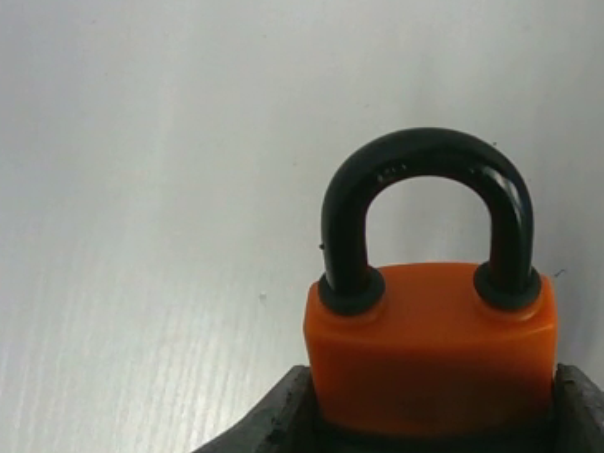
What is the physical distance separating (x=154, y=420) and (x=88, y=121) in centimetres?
11.5

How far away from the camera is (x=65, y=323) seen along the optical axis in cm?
27.8

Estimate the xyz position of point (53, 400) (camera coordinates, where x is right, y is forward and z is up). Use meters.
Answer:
(-0.088, 0.276, -0.064)

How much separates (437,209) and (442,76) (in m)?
0.063

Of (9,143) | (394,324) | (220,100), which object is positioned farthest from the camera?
(220,100)

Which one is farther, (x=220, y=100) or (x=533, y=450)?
(x=220, y=100)

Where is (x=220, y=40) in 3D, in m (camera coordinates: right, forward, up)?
(-0.030, 0.301, 0.073)

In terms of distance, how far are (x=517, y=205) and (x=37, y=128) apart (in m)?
0.211

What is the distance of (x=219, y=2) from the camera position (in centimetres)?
30.1

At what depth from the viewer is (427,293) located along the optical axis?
126 millimetres

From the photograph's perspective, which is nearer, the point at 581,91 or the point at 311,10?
the point at 311,10

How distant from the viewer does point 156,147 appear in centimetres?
29.1

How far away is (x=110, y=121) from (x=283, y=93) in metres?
0.069

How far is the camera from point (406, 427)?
0.409ft

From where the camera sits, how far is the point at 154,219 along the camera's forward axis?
29.1 centimetres

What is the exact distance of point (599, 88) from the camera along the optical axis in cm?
38.1

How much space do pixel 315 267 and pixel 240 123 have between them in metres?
0.067

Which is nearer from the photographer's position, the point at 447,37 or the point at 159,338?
the point at 159,338

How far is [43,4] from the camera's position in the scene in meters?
0.278

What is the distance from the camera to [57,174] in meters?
0.278

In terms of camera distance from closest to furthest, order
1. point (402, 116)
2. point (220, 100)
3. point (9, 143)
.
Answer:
point (9, 143) < point (220, 100) < point (402, 116)

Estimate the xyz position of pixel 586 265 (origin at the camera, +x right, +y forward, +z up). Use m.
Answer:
(0.158, 0.378, -0.021)

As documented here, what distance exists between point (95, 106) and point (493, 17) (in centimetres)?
19.2
